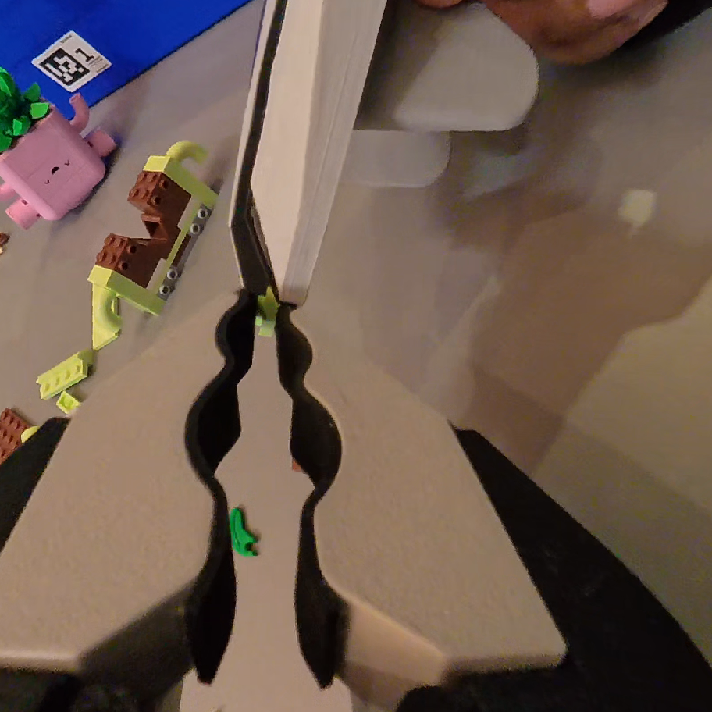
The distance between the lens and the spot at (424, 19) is 14 cm.
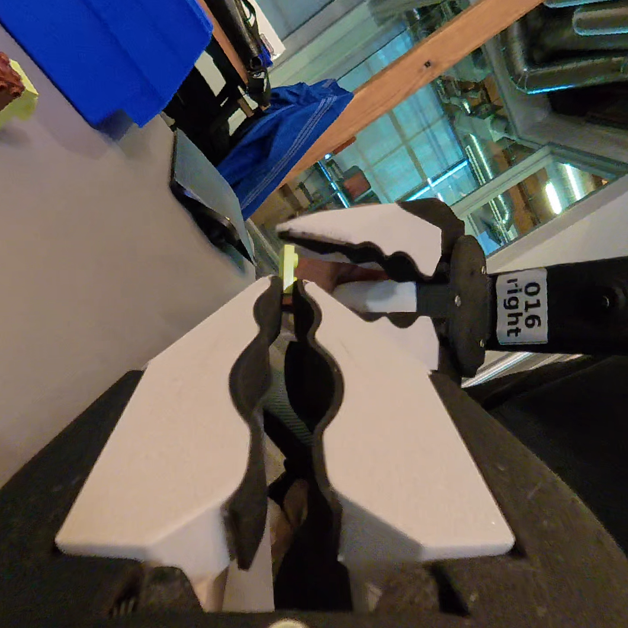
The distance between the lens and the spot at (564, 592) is 6 cm.
